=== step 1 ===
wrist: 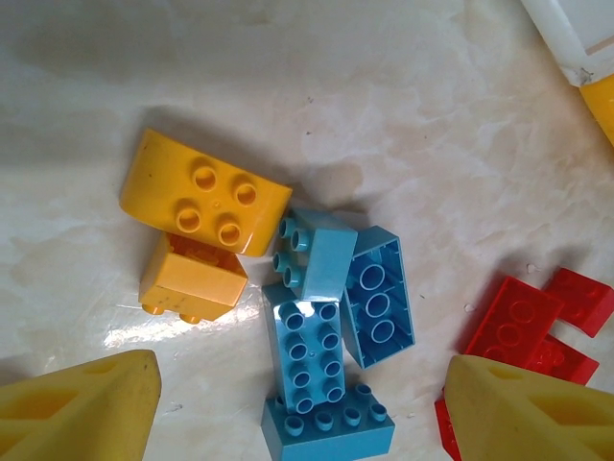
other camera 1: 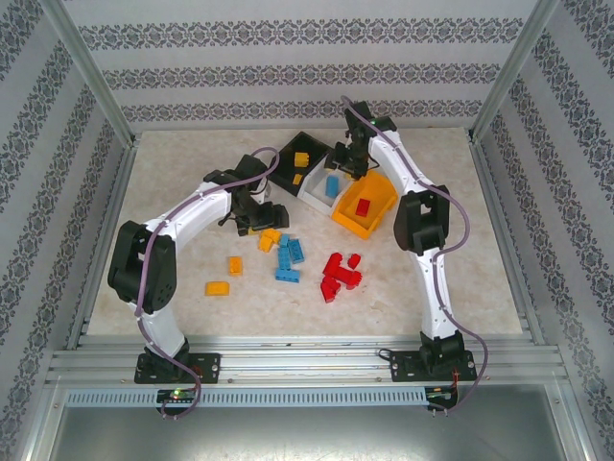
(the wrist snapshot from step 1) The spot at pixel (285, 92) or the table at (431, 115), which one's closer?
Of the table at (431, 115) and the spot at pixel (285, 92), the camera is closer to the spot at pixel (285, 92).
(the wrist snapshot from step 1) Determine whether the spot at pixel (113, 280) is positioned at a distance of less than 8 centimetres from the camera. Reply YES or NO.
NO
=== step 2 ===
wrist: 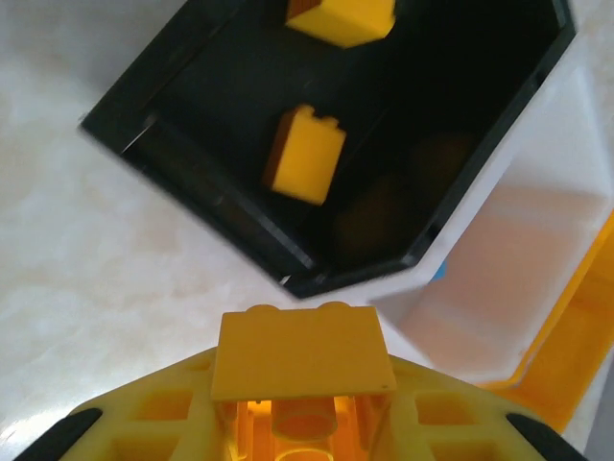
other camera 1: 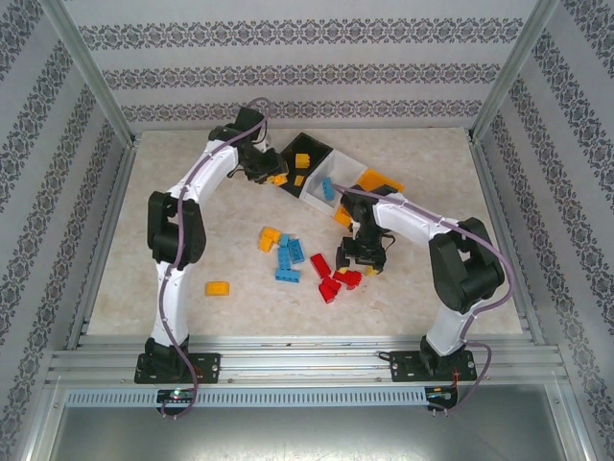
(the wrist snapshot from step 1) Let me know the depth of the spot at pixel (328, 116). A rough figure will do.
The range from the camera to the spot at pixel (328, 116) is 17 centimetres.
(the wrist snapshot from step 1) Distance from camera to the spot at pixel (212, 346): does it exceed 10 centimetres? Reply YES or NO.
YES
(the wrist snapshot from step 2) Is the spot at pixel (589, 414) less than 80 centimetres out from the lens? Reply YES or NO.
YES
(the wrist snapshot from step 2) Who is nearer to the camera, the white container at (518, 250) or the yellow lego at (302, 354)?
Measured from the camera, the closer of the white container at (518, 250) and the yellow lego at (302, 354) is the yellow lego.
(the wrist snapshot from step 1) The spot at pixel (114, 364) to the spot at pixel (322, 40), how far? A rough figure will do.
Measured point to point, the spot at pixel (114, 364) and the spot at pixel (322, 40) are 14 centimetres apart.
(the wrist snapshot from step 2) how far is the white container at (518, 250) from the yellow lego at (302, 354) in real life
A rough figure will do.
The real-world distance between the yellow lego at (302, 354) and the white container at (518, 250) is approximately 22 centimetres.
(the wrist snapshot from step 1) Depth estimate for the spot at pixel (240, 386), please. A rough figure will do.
Looking through the camera, the spot at pixel (240, 386) is about 19 centimetres away.
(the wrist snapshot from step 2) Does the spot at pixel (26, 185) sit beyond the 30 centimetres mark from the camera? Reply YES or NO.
NO
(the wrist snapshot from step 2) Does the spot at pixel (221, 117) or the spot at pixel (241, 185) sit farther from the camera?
Comparing the spot at pixel (221, 117) with the spot at pixel (241, 185), the object at greater depth is the spot at pixel (221, 117).
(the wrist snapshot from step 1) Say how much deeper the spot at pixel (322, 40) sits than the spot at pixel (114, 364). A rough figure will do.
Taking the spot at pixel (114, 364) as the reference, the spot at pixel (322, 40) is farther away by 7 centimetres.
